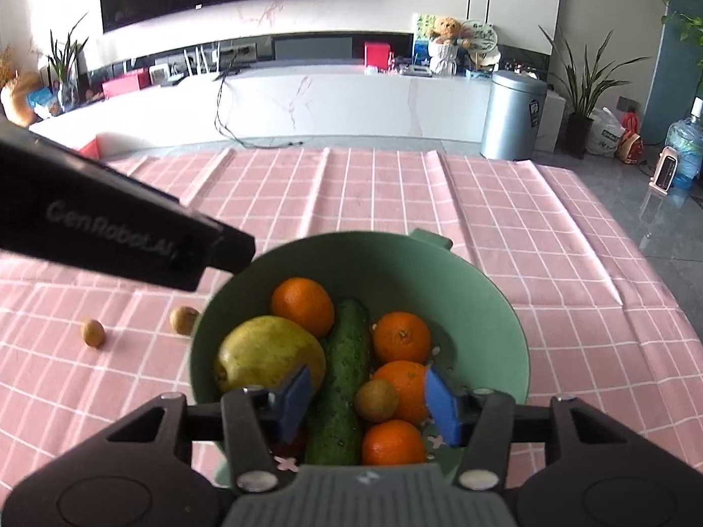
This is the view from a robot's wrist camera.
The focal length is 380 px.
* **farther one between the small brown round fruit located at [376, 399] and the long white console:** the long white console
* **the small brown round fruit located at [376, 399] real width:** 0.025 metres
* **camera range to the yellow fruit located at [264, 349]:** 0.194 metres
